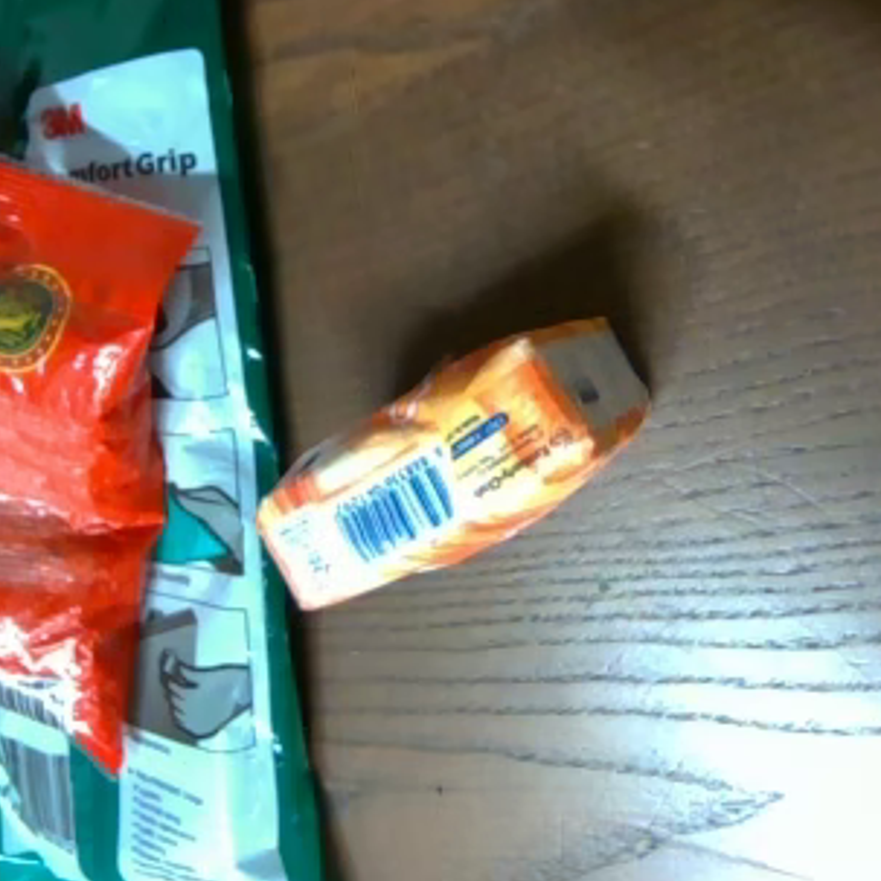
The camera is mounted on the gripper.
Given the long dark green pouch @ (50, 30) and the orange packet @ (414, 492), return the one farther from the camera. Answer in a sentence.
Of the long dark green pouch @ (50, 30) and the orange packet @ (414, 492), the camera is farther from the long dark green pouch.
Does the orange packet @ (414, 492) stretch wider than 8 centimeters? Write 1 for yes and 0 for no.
0
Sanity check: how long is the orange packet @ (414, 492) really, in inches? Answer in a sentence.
Based on the photo, the length of the orange packet @ (414, 492) is estimated at 3.3 inches.
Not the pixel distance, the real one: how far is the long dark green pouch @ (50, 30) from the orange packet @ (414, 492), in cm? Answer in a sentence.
The distance from the long dark green pouch @ (50, 30) to the orange packet @ (414, 492) is 16.6 centimeters.
